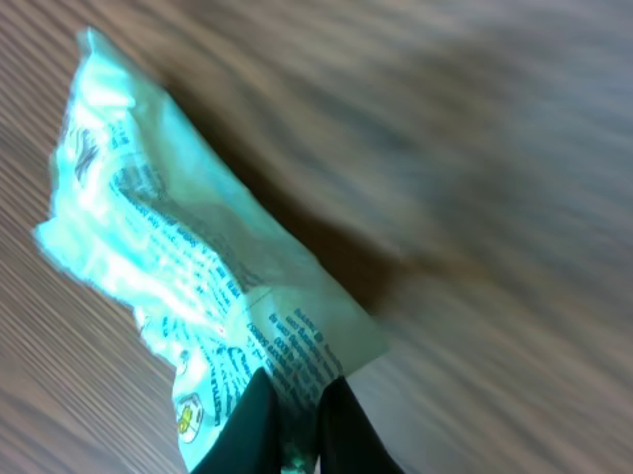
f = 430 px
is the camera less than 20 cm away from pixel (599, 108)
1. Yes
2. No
1. Yes
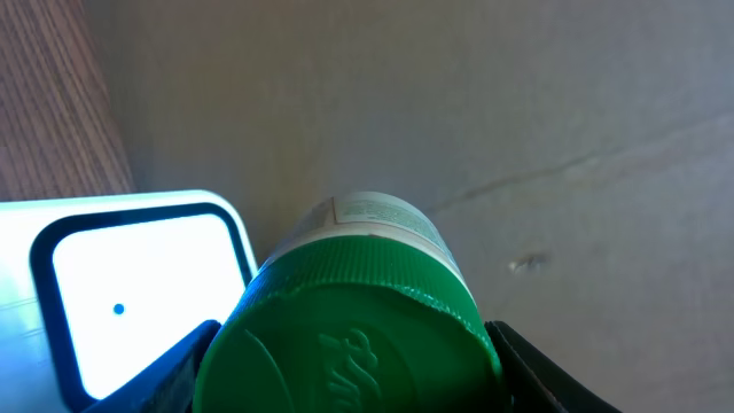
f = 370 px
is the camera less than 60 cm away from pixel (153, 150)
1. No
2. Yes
2. Yes
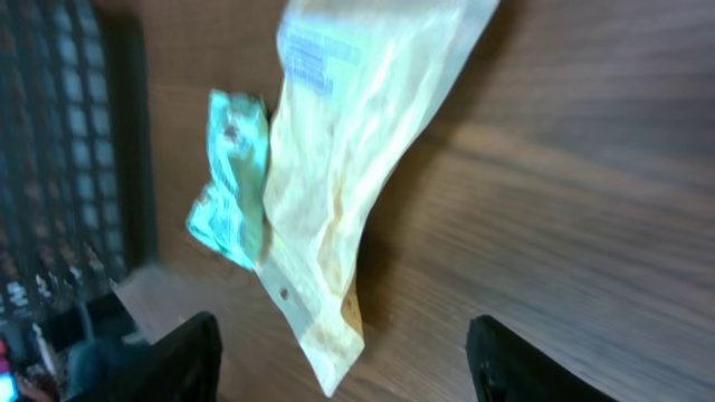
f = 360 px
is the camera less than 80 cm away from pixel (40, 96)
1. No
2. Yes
2. Yes
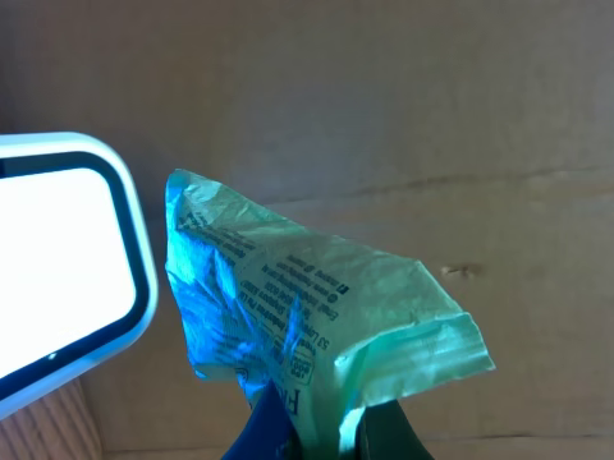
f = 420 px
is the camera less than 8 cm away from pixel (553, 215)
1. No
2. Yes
1. No
